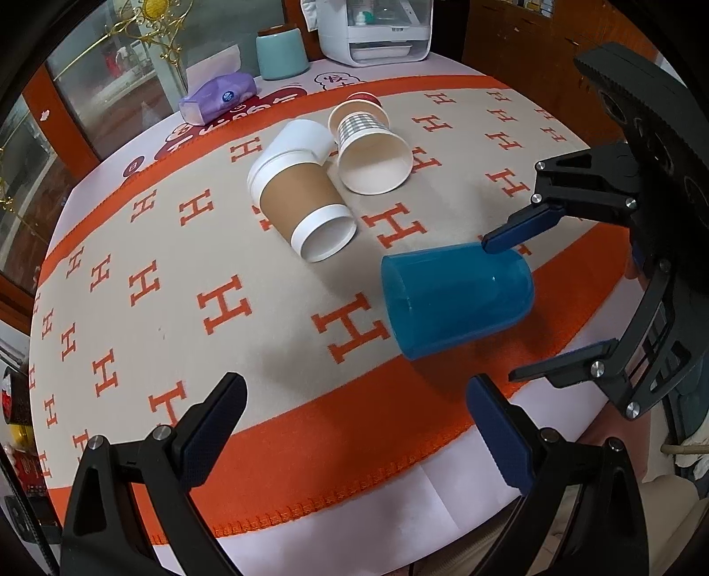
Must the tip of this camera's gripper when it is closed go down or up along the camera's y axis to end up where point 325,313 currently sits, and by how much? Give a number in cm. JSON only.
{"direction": "up", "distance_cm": 2.5}

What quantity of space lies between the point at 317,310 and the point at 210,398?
0.13 m

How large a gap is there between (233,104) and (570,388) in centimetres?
65.1

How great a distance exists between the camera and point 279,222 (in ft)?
0.67

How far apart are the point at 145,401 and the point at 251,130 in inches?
15.39

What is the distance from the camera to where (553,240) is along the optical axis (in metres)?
0.24

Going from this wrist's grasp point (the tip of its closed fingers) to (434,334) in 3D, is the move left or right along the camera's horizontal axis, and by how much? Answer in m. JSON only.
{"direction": "right", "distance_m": 0.047}

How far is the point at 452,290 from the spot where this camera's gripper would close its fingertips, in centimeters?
7.3

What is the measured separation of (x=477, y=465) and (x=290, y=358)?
0.17 meters

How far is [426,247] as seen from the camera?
23.6cm

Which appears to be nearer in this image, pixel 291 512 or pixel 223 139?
pixel 291 512

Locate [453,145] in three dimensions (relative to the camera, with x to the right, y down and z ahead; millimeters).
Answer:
(135, -208, 305)

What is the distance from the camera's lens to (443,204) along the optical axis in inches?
10.13

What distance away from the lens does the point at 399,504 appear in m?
0.15

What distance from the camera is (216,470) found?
162 millimetres

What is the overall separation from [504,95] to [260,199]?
23.02 inches

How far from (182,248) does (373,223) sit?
20.4cm

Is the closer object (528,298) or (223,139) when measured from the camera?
(528,298)

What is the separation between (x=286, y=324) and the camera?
0.21 meters

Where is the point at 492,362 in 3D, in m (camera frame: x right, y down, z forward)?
(0.109, 0.049, 0.191)

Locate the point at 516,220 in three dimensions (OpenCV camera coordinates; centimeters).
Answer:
(9.8, -4.8, 13.7)

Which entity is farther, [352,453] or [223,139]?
[223,139]

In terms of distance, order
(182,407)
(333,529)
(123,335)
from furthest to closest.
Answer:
1. (123,335)
2. (182,407)
3. (333,529)

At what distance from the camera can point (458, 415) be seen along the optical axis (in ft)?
0.58

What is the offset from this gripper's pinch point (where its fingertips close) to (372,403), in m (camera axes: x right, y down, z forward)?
(0.014, 0.039, 0.053)

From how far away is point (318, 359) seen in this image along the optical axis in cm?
19.9

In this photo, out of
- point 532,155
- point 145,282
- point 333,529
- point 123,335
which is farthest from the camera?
point 532,155
